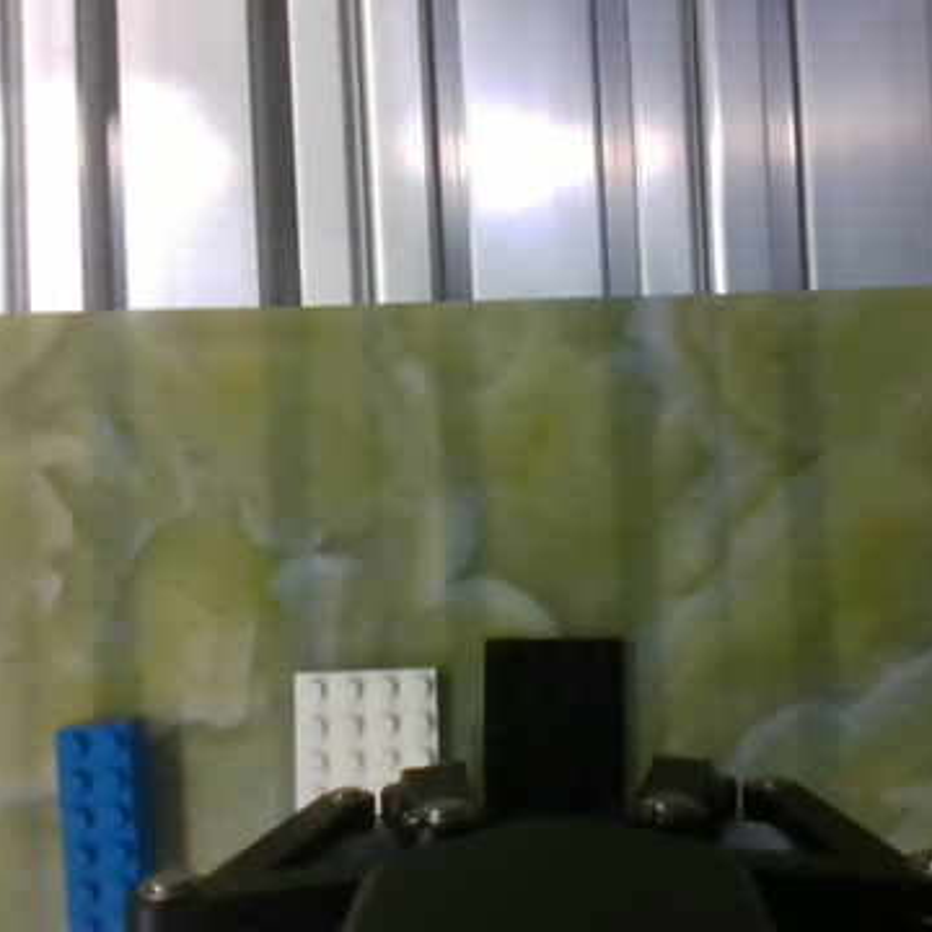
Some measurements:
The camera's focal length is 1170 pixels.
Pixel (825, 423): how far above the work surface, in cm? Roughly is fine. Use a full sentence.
Measured up from the work surface, pixel (825, 423) is at 0 cm.
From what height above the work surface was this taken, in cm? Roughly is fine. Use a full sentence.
The lens's height over the work surface is 27 cm.
